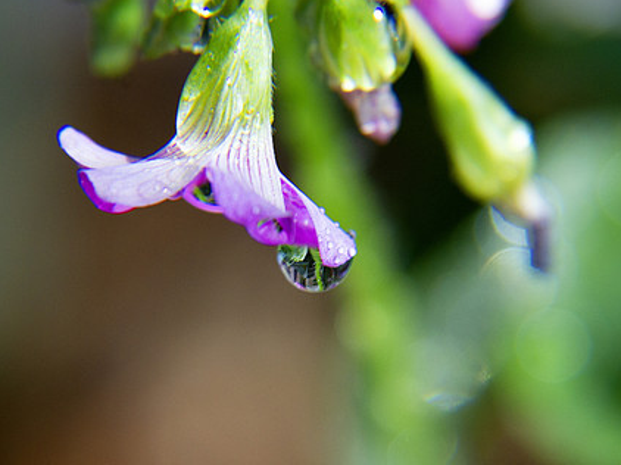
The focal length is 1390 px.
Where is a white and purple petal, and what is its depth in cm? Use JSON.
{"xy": [318, 227], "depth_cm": 6.4}
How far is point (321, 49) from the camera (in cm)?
7.6
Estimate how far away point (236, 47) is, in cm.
7.1
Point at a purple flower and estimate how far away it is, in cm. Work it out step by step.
Pixel: (218, 150)
Edge pixels: (65, 127), (353, 242)
Apparent size = sqrt((353 - 65)^2 + (242 - 127)^2) = 310 px
True size ≈ 1.5 cm
Depth = focal length * true size / apparent size = 1390 * 1.5 / 310 = 6.7 cm
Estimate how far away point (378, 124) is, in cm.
8.1
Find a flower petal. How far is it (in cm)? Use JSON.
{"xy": [140, 181], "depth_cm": 6.6}
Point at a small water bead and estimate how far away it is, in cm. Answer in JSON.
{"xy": [309, 270], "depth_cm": 6.9}
